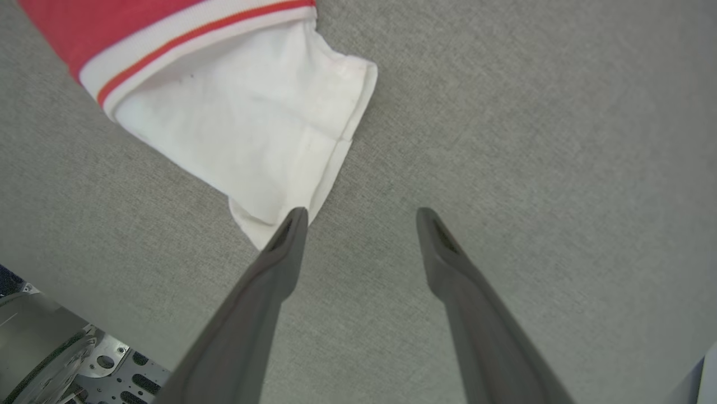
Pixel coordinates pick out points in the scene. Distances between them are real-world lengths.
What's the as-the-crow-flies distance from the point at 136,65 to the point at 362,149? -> about 10.7 cm
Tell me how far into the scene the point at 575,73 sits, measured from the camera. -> about 15.1 cm
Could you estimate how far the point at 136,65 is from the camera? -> about 11.1 cm
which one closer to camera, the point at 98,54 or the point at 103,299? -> the point at 98,54
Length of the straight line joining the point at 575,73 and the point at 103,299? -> about 32.3 cm
